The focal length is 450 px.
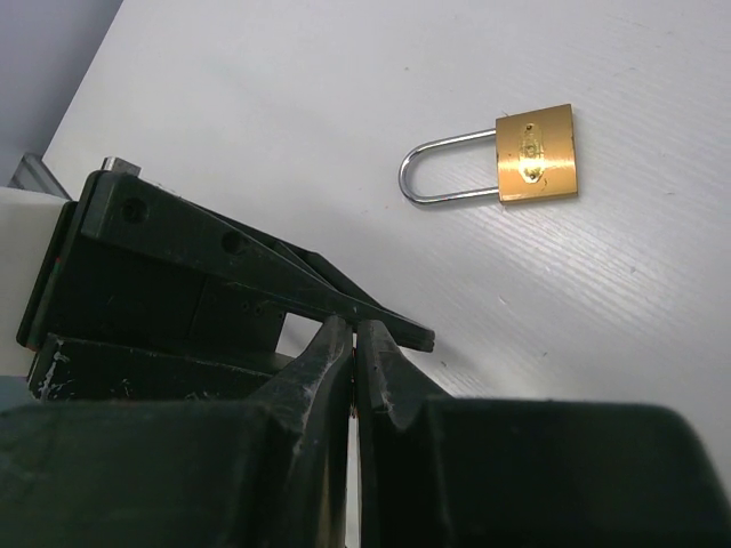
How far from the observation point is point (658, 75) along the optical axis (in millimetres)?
258

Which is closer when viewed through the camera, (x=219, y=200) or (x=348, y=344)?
(x=348, y=344)

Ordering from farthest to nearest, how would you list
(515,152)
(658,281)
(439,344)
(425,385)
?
(439,344) > (515,152) > (658,281) > (425,385)

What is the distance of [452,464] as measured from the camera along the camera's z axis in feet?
0.099

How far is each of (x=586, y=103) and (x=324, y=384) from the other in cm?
26.9

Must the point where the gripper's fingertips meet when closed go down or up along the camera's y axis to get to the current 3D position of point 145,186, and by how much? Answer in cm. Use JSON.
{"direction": "up", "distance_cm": 4.4}

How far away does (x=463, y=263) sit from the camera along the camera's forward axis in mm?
297

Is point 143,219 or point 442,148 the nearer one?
point 143,219

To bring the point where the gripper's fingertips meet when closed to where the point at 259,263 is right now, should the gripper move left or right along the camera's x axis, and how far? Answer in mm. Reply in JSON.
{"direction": "left", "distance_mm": 32}

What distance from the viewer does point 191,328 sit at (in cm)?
16.7

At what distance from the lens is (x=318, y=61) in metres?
0.379

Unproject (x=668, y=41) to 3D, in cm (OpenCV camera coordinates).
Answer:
(17.8, -13.3, 25.8)

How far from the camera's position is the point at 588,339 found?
0.840 ft

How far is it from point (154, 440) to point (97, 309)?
13.2 centimetres

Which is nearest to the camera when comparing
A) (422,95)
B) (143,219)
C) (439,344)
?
(143,219)

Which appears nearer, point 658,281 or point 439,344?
point 658,281

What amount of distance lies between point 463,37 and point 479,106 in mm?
57

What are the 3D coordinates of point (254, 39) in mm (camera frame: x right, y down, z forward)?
(-103, -219, 420)

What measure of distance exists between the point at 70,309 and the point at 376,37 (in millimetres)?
311

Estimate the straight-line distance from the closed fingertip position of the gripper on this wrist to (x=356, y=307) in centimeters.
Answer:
1.5

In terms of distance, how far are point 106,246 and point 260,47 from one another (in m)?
0.338

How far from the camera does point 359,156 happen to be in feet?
1.137

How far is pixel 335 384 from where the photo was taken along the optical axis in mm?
86

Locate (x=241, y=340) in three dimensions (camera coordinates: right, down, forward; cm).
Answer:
(-5.0, 2.9, 18.6)

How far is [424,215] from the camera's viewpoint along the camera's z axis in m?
0.315

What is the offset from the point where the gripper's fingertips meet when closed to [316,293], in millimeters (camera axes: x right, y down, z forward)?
(-14, -10, 9)

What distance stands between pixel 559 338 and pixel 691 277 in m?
0.075
